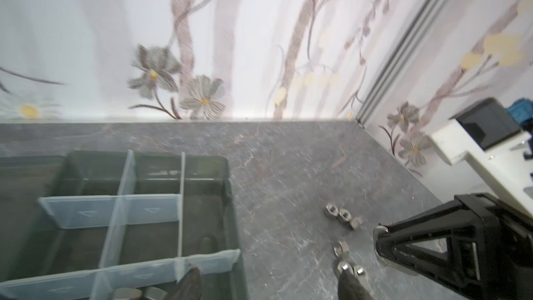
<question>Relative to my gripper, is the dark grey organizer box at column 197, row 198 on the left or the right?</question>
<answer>With the gripper as reference, the dark grey organizer box at column 197, row 198 sits to the left.</answer>
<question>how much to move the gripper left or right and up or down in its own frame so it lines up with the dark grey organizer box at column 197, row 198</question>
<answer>In the tool frame, pointing the fingers straight at the dark grey organizer box at column 197, row 198 calls for a shift of 0.108 meters to the left and 0.092 meters down.</answer>
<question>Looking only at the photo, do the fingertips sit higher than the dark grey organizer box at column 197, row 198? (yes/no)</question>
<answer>No.</answer>
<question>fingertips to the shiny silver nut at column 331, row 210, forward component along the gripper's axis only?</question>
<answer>Ignoring sideways offset, the shiny silver nut at column 331, row 210 is ahead of the fingertips along the gripper's pointing direction by 0.231 meters.</answer>
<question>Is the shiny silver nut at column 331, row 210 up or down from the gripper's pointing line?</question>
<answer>In gripper coordinates, pointing straight at the shiny silver nut at column 331, row 210 requires the gripper to move down.</answer>
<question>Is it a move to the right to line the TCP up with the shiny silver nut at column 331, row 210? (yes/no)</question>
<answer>yes</answer>
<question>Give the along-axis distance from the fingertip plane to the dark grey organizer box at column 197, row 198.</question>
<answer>Measured along the approach axis, the fingertips are short of the dark grey organizer box at column 197, row 198 by 0.186 meters.</answer>
